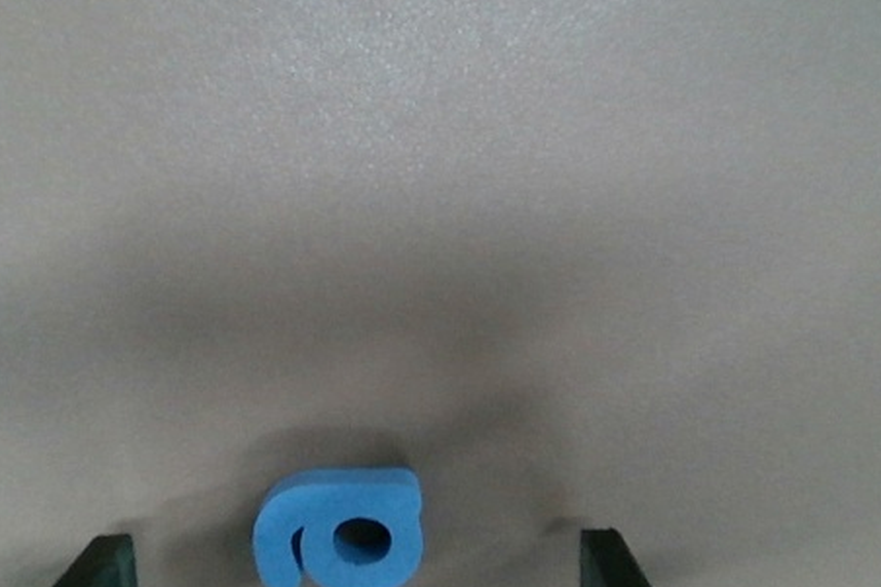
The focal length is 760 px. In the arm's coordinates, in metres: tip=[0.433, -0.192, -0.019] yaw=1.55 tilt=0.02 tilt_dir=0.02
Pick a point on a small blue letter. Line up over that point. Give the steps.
Small blue letter: pixel (336, 537)
Spot straight below the gripper: (360, 545)
Error right in the image ≈ -0.004 m
Error up in the image ≈ 0.007 m
Image right, in the arm's axes = (cos(yaw), sin(yaw)) = (cos(1.55), sin(1.55)) = (0.021, 1.000)
Image up, in the arm's axes = (-sin(yaw), cos(yaw)) = (-1.000, 0.021)
Move = error right × image right + error up × image up = -0.004 × (0.021, 1.000) + 0.007 × (-1.000, 0.021) = (-0.007, -0.004) m
New position = tip + move = (0.433, -0.192) + (-0.007, -0.004) = (0.426, -0.196) m
Distance to move = √((-0.007)² + (-0.004)²) = 0.008 m
Lined up before the move (within 0.02 m)? 0.008 < 0.02, so yes
